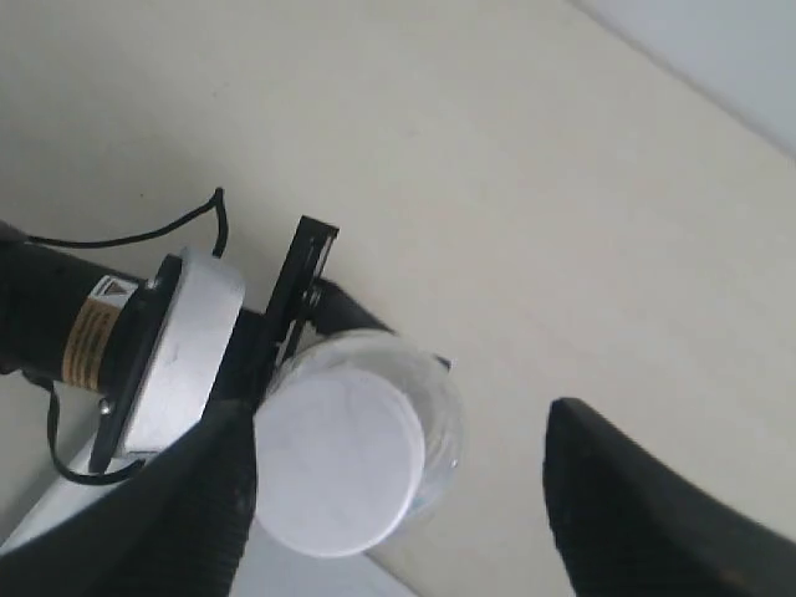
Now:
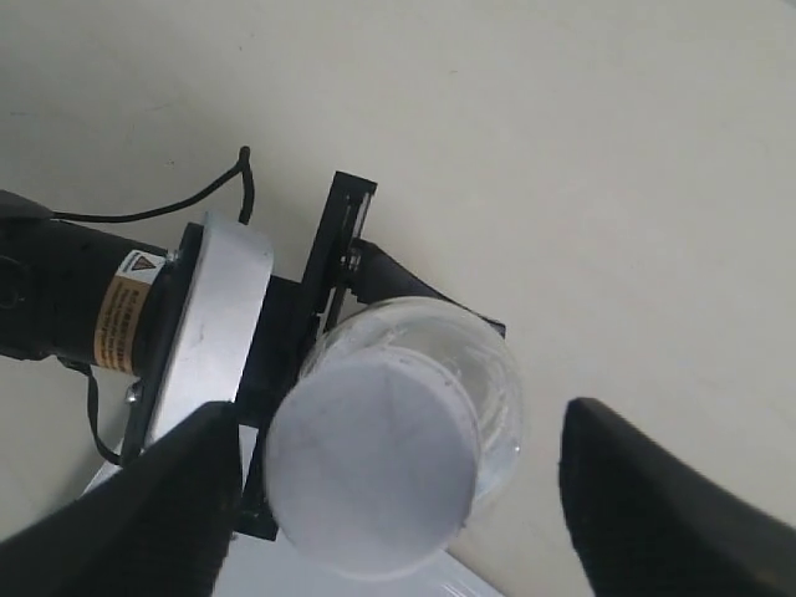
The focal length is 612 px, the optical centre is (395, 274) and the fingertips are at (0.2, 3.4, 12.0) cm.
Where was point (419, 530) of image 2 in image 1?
[370, 515]
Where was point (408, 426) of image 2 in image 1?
[368, 432]
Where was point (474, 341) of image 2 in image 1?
[422, 372]
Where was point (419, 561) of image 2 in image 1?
[369, 541]
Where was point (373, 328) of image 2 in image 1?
[333, 356]
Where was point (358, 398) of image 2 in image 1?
[326, 407]
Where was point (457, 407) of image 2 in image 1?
[408, 421]
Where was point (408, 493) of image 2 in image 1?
[364, 487]
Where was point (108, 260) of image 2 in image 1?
[82, 284]
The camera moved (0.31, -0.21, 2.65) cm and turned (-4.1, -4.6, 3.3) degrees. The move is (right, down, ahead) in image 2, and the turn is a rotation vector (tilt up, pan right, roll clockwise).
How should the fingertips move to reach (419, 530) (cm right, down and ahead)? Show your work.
In image 1: (370, 515)
Lens distortion: small
Corrected for the turn = (370, 515) rotated by (4.1, 4.6, -3.3) degrees = (432, 466)
Shift in y = 466 - 530 = -64 px
Pixels from centre = 466 - 274 = 192 px
Depth = (focal length * move down - pixels from centre * move ahead) / shift = (612 * (-0.21) - 192 * 2.65) / (-64) = (-128.52 - 508.8) / (-64) = -637.32 / (-64) = 10.0 cm
Right of the camera = (x - centre x) * depth / focal length = (419 - 395) * 10.0 / 612 = 0.4 cm
Down from the camera = (y - centre y) * depth / focal length = (530 - 274) * 10.0 / 612 = 4.2 cm
From the fingertips = (right, down, depth) - fingertips = (0.4, 4.2, 10.0) - (0.2, 3.4, 12.0) = (0.2, 0.8, -2.0) cm
Between the fingers? yes
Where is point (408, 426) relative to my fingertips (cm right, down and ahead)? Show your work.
In image 1: (368, 432)
Lens distortion: small
Corrected for the turn = (368, 432) rotated by (4.1, 4.6, -3.3) degrees = (425, 386)
Shift in y = 386 - 426 = -40 px
Pixels from centre = 386 - 274 = 112 px
Depth = (focal length * move down - pixels from centre * move ahead) / shift = (612 * (-0.21) - 112 * 2.65) / (-40) = (-128.52 - 296.8) / (-40) = -425.32 / (-40) = 10.6 cm
Right of the camera = (x - centre x) * depth / focal length = (408 - 395) * 10.6 / 612 = 0.2 cm
Down from the camera = (y - centre y) * depth / focal length = (426 - 274) * 10.6 / 612 = 2.6 cm
From the fingertips = (right, down, depth) - fingertips = (0.2, 2.6, 10.6) - (0.2, 3.4, 12.0) = (0.0, -0.8, -1.4) cm
Between the fingers? maybe
